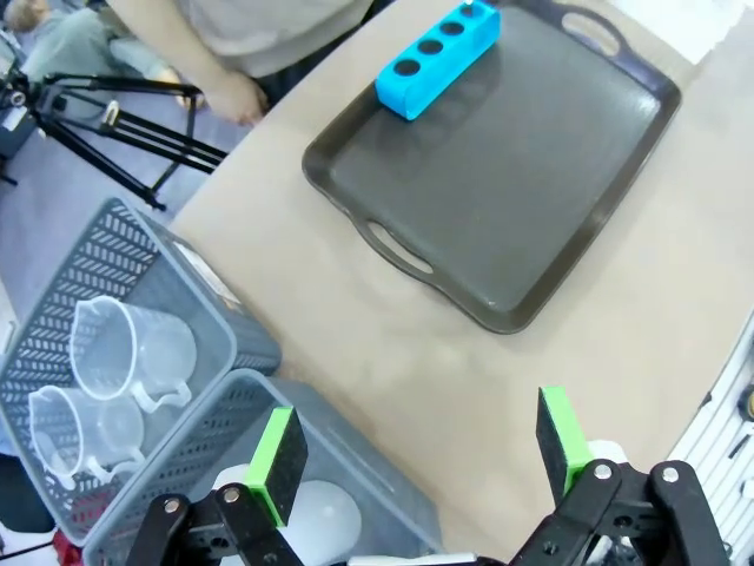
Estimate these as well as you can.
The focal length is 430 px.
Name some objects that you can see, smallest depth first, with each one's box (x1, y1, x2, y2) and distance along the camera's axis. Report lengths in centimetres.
1. white round object: [221, 467, 362, 566]; 33.0 cm
2. gray plastic basket: [84, 369, 442, 566]; 37.0 cm
3. clear plastic measuring cup: [28, 386, 144, 483]; 37.9 cm
4. blue block with holes: [375, 1, 502, 120]; 39.7 cm
5. gray plastic basket: [0, 199, 280, 546]; 41.3 cm
6. clear plastic measuring cup: [70, 296, 197, 413]; 41.9 cm
7. dark gray serving tray: [303, 0, 681, 334]; 42.4 cm
8. black tripod: [0, 64, 227, 210]; 78.5 cm

